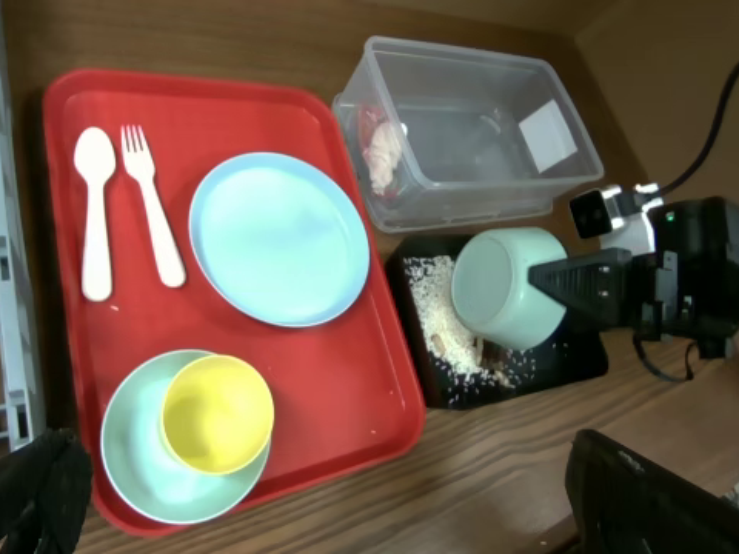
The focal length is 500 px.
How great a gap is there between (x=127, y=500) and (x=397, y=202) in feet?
1.183

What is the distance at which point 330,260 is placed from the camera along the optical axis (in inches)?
20.11

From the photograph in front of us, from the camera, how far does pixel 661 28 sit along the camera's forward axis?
2.853ft

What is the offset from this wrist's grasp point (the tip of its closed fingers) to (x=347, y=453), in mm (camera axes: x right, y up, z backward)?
(-12, -124, -351)

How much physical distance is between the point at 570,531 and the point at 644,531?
556mm

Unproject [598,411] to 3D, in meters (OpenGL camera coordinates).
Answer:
(0.281, -0.167, -0.639)

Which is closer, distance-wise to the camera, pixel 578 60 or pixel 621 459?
pixel 621 459

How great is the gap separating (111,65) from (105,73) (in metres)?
0.036

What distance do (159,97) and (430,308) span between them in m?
0.357

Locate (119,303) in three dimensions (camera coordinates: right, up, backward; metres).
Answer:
(-0.205, -0.022, -0.392)

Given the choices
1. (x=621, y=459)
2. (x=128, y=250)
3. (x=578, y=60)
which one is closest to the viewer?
(x=621, y=459)

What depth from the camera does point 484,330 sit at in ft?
1.484

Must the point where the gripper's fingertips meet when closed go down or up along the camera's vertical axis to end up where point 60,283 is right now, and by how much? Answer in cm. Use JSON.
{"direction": "up", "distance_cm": 2.8}

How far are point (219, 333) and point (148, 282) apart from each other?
0.074 metres

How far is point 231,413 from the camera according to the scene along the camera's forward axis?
1.118ft

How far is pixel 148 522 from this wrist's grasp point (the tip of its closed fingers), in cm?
31.5

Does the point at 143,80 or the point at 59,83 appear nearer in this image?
the point at 59,83

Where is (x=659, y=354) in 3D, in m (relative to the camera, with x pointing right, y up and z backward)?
(0.414, -0.112, -0.746)

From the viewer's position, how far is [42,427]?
0.988ft

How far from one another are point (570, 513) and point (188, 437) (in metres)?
0.442

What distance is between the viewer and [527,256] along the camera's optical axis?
42.7cm

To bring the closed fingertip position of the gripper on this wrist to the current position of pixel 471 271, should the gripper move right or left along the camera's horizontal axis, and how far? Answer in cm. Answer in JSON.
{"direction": "right", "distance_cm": 10.2}

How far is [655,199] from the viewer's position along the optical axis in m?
0.454

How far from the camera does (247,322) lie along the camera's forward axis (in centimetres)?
44.5

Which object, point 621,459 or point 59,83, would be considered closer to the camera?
point 621,459

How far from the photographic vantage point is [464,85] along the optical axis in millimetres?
669

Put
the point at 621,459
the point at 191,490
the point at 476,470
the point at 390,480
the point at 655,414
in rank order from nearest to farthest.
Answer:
the point at 621,459 < the point at 191,490 < the point at 390,480 < the point at 476,470 < the point at 655,414
